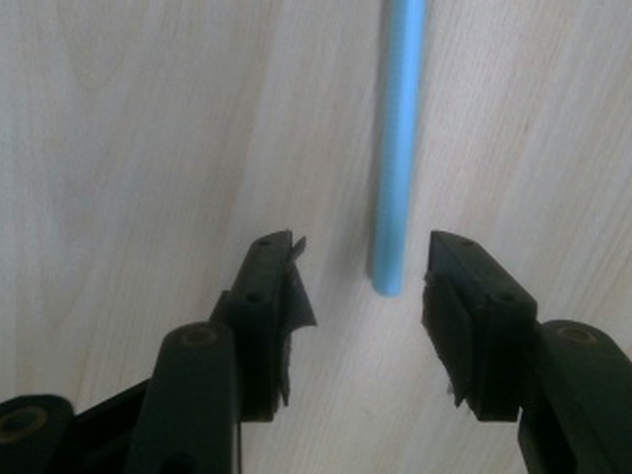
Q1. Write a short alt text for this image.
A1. An open dark robot gripper reaches toward a light blue rod on a pale wood-grain surface.

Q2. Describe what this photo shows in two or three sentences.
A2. A smooth, light blue rod extends in from the top edge of the photo and ends between two dark gripper fingers. The fingers are open and come in from the bottom corners, with torn-looking dark material on their inner sides. Behind them is a pale surface with a wood grain pattern.

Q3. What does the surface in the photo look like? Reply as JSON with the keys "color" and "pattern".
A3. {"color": "pale beige", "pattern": "wood grain"}

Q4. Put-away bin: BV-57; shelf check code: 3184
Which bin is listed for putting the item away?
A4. The put-away bin is BV-57.

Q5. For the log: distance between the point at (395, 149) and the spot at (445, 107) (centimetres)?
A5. 2.1 cm.

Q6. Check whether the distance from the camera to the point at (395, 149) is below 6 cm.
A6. No.

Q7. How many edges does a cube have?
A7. A cube has 12 edges.

